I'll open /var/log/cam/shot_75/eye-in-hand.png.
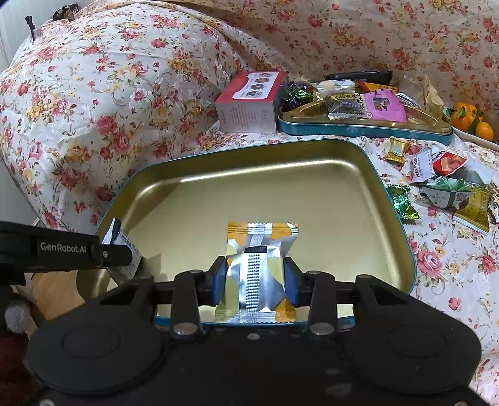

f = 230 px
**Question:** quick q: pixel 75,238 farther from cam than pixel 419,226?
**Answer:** nope

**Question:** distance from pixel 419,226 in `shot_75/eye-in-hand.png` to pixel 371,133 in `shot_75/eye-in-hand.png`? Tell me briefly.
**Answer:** roughly 165 millimetres

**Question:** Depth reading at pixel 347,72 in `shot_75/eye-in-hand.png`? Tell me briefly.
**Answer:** The depth is 419 millimetres.

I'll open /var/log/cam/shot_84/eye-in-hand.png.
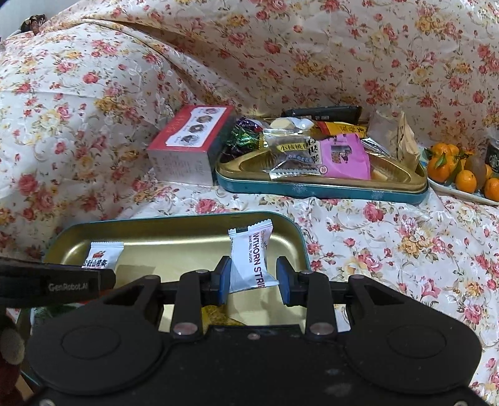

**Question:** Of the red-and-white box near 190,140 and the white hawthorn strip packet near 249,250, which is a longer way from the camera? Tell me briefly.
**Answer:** the red-and-white box

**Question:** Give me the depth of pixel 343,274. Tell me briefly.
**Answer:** About 207 millimetres from the camera.

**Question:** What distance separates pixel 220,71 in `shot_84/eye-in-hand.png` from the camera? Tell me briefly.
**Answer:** Estimated at 372 millimetres.

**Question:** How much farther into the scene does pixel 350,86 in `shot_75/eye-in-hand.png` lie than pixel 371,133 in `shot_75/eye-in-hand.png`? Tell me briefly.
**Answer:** 50 millimetres more distance.

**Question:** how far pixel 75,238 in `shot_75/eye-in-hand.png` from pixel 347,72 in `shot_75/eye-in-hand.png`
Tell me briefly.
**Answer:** Best guess: 535 millimetres.

